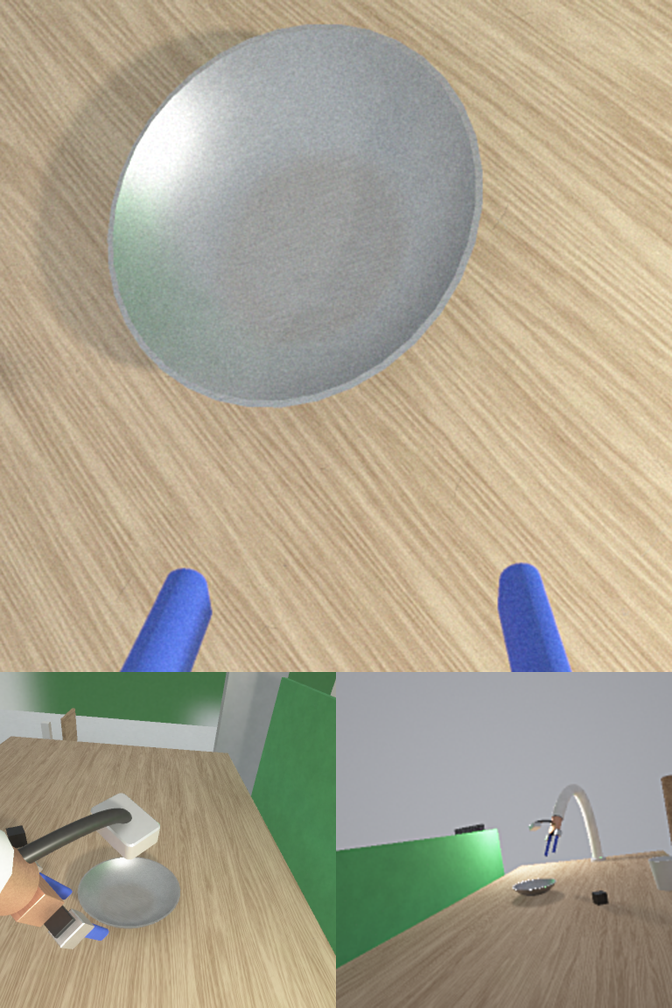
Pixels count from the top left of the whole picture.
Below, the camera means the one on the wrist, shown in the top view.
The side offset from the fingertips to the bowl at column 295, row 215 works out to 0.042 meters left.
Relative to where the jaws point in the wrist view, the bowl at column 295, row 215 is 0.050 meters up.
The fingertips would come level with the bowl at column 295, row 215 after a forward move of 0.208 meters.
